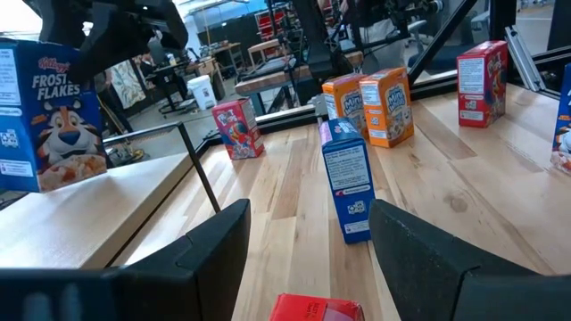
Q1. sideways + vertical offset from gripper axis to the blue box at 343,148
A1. right: 43 mm, down: 26 mm

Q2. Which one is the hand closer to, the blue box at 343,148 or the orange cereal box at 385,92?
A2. blue box

